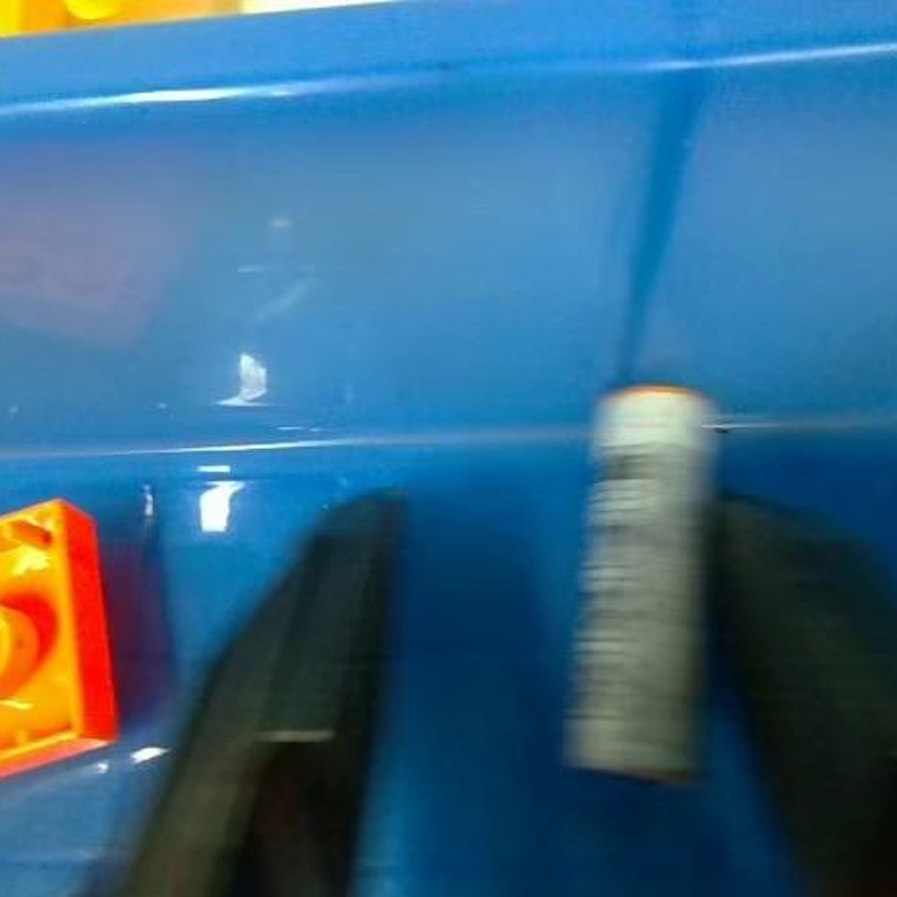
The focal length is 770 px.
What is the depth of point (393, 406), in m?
0.11
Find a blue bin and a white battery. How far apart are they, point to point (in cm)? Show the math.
Blue bin: at (445, 265), depth ~ 8.4 cm
White battery: at (642, 613), depth ~ 9.1 cm
Offset across the image ~ 4.6 cm
Depth offset = 9.1 - 8.4 = 0.7 cm
Straight-line distance = sqrt(offset across the image**2 + depth offset**2) = sqrt(4.6**2 + 0.7**2) = 4.7 cm
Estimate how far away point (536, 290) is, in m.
0.09
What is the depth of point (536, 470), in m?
0.12
